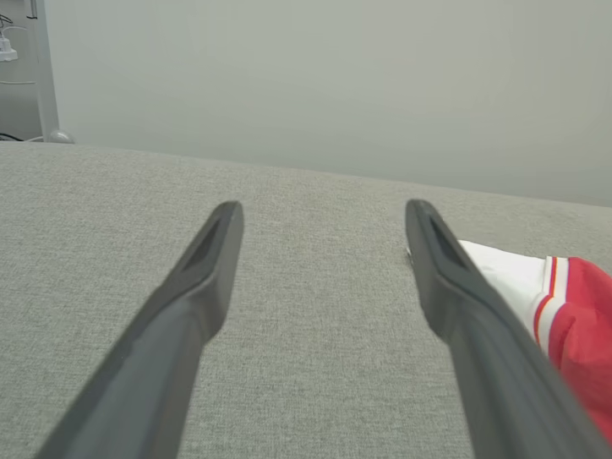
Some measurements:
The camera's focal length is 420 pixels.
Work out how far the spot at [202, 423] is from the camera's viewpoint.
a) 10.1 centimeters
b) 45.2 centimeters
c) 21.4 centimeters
c) 21.4 centimeters
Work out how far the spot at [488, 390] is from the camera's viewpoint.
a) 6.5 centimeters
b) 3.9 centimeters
a) 6.5 centimeters
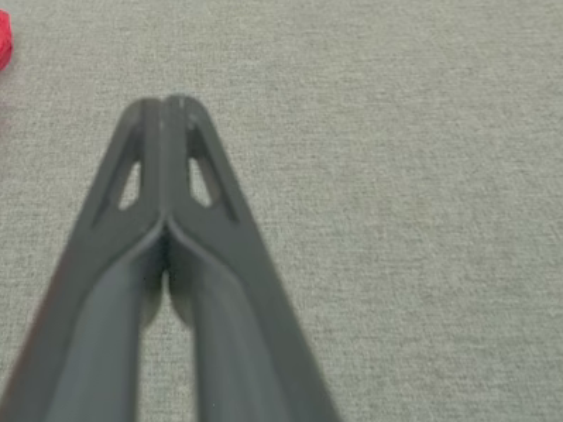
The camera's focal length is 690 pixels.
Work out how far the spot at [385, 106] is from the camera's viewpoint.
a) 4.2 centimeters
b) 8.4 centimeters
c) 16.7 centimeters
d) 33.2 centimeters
d) 33.2 centimeters
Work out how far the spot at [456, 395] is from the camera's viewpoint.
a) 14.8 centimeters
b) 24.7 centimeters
b) 24.7 centimeters
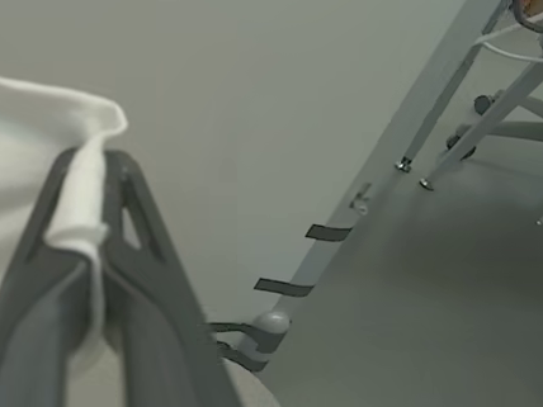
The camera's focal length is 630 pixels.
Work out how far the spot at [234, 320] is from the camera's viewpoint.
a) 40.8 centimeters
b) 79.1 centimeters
b) 79.1 centimeters
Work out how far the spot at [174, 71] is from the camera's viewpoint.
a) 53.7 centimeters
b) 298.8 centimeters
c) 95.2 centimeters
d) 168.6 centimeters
a) 53.7 centimeters
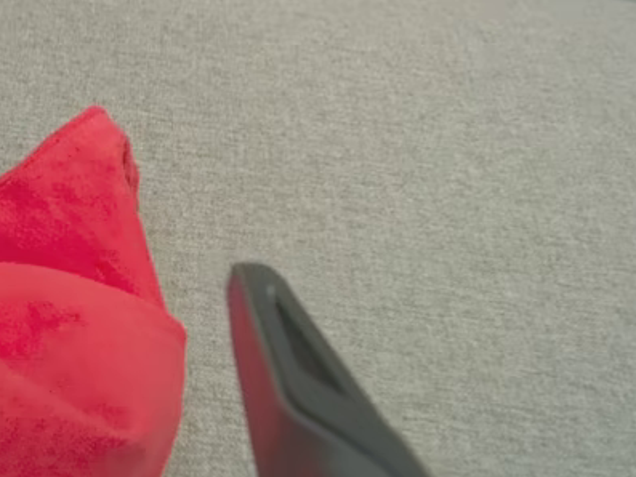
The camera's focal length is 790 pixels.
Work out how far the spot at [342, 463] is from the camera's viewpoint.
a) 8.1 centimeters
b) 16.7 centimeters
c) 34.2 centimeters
a) 8.1 centimeters
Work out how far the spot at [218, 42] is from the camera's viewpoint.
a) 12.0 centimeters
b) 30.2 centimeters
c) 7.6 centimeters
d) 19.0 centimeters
b) 30.2 centimeters
